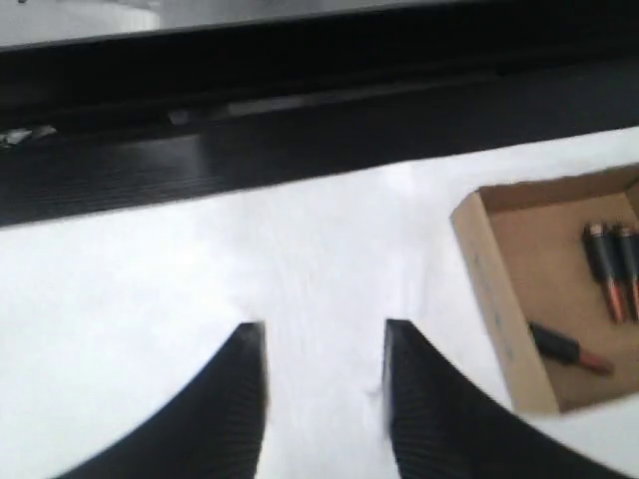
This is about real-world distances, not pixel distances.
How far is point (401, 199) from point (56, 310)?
25.5 centimetres

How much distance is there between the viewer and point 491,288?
1.145 ft

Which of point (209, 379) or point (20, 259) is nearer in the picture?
point (209, 379)

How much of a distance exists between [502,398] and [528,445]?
0.997 feet

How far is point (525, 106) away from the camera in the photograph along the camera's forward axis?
42.4cm

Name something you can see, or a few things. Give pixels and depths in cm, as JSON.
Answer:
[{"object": "cardboard box", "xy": [494, 289], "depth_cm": 34.6}]

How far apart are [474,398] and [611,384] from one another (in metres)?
0.330

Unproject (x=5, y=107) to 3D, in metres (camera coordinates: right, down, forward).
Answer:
(-0.242, -0.086, 0.383)

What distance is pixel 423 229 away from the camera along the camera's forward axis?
14.72 inches

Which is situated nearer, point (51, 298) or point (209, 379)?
point (209, 379)

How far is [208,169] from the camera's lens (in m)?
0.377

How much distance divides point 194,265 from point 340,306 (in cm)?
10.8

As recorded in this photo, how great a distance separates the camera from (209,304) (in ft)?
1.117

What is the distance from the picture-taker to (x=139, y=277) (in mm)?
343

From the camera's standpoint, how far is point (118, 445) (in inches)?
2.74

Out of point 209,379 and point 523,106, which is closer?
point 209,379

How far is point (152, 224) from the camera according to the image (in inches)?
14.05

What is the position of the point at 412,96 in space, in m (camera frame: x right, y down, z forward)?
(0.078, -0.103, 0.418)
